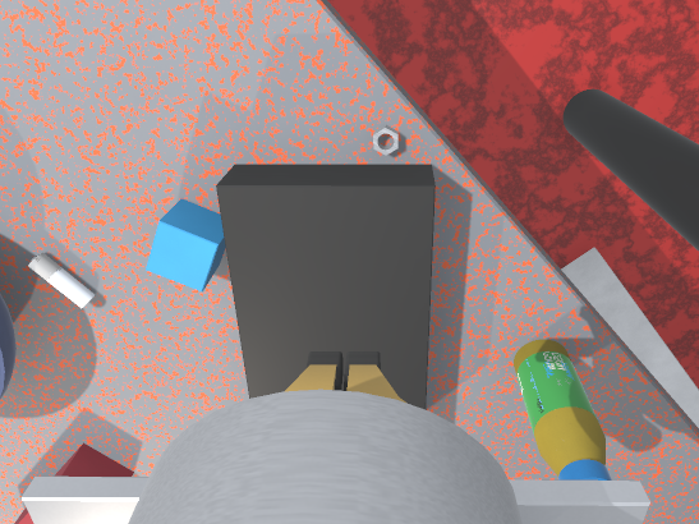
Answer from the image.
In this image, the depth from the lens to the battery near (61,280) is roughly 41 centimetres.
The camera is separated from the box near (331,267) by 35 centimetres.
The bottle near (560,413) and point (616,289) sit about 69 centimetres from each other.
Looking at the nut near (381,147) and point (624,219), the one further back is point (624,219).
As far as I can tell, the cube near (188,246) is 35 centimetres from the camera.
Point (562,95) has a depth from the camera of 94 centimetres.
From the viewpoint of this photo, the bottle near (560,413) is 35 centimetres away.
